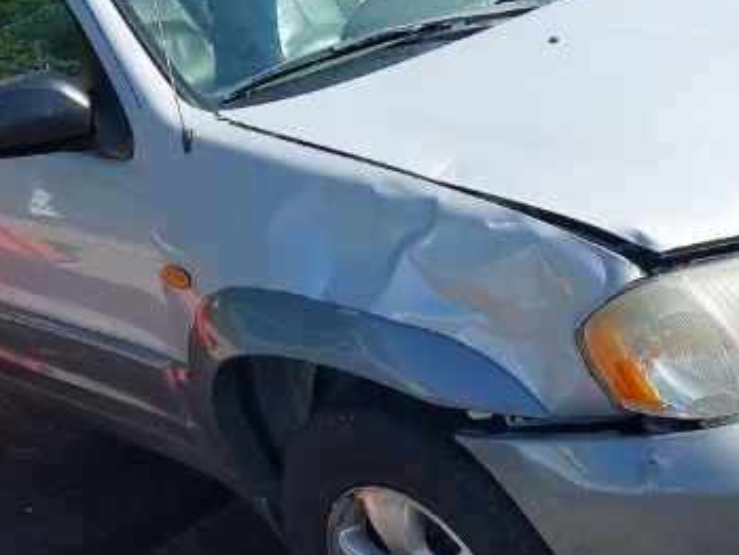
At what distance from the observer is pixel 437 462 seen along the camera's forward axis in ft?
10.0

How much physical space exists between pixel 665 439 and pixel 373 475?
650 millimetres

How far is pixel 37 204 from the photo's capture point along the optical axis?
4.03 meters

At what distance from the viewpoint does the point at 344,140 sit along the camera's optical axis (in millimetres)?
3320

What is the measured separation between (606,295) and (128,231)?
1329 mm

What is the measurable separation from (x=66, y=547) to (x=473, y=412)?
90.2 inches

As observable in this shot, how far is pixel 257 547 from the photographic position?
4.65 metres

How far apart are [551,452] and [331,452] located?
0.55 meters

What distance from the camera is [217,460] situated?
12.7ft

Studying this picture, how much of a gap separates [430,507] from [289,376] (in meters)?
0.64

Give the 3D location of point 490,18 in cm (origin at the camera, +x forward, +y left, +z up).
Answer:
(381, -27, 59)

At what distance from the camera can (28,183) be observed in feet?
13.3

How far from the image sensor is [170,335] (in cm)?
375

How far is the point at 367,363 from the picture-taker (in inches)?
123

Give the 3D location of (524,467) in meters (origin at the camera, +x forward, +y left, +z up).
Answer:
(2.92, -0.27, -0.33)

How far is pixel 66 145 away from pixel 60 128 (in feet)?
0.45

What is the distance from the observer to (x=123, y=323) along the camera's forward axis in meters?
3.92

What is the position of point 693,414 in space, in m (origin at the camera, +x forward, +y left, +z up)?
(2.79, -0.54, -0.23)
